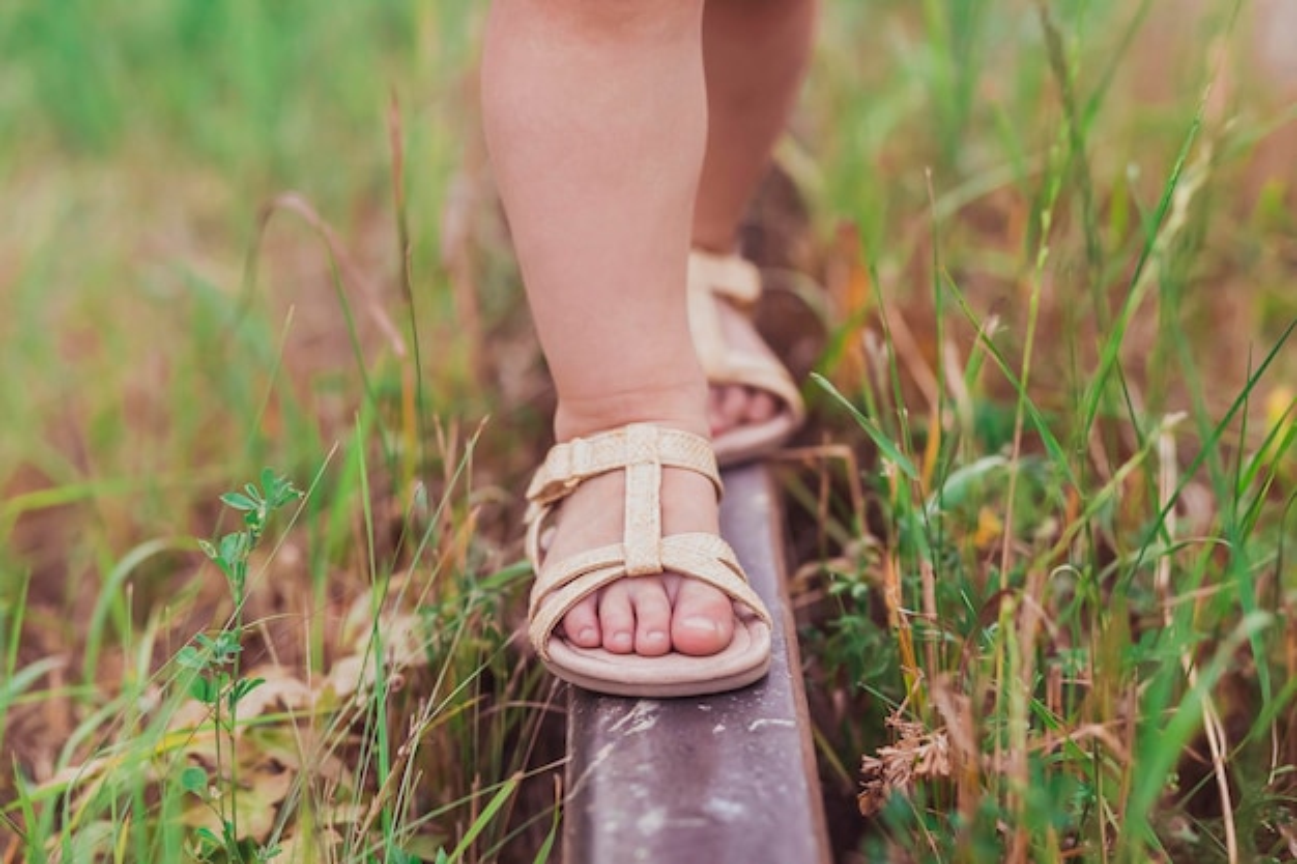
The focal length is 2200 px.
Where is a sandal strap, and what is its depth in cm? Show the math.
Position in the image: (612, 568)
Edge pixels: (531, 597), (738, 564)
Apparent size = √((738 − 531)² + (597 − 564)²) = 210 px
Physical size ≈ 5.7 cm
Distance from the camera = focal length × physical size / apparent size = 2200 × 5.7 / 210 = 59.7 cm
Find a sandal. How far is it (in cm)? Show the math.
Position in the image: (639, 562)
Edge pixels: (587, 438), (688, 695)
Apparent size = √((688 − 587)² + (695 − 438)²) = 276 px
Physical size ≈ 7.5 cm
Distance from the camera = focal length × physical size / apparent size = 2200 × 7.5 / 276 = 59.8 cm
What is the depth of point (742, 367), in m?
0.74
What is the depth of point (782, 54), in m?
0.77
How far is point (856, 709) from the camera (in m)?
0.65
